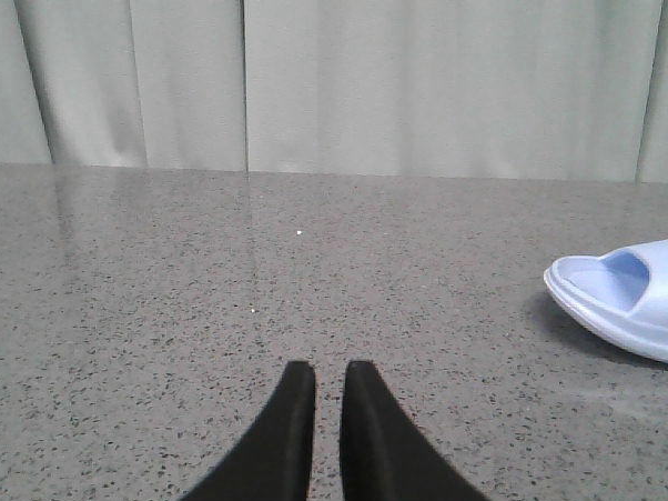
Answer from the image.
### Is the slipper at (625,293) on the left or right of the gripper as seen in the photo? Answer in a sentence.
Horizontally, the slipper at (625,293) is offset from the gripper to the right.

### Camera distance of the slipper at (625,293)? Answer in a sentence.
The distance from the camera to the slipper at (625,293) comes out to 12.0 inches.

